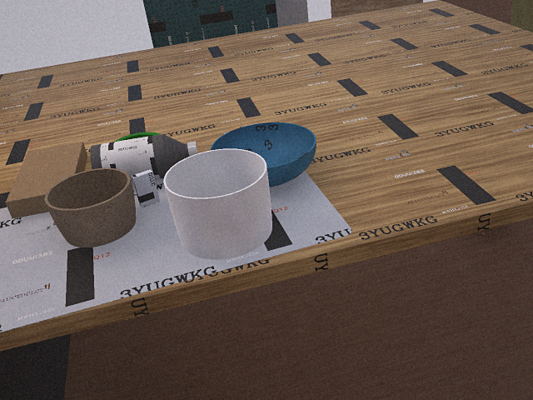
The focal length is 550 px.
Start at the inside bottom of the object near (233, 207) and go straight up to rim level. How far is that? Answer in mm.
87 millimeters.
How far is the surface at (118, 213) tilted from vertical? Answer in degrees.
5°.
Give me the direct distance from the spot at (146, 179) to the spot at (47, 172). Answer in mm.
199 millimeters.
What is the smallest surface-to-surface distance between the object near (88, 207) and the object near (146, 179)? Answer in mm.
8 millimeters.
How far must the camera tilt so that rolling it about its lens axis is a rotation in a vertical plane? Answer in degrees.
31°.
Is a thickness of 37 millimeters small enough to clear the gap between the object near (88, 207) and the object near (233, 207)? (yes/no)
Yes.
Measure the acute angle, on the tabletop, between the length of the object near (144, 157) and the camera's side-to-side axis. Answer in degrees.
8°.
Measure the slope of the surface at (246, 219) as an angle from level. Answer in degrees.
88°.
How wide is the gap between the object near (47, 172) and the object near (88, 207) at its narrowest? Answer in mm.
30 millimeters.
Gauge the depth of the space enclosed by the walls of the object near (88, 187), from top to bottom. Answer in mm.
58 millimeters.
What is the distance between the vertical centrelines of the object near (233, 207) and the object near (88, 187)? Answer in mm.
185 millimeters.
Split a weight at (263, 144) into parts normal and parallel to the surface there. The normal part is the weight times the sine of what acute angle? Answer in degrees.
42°.
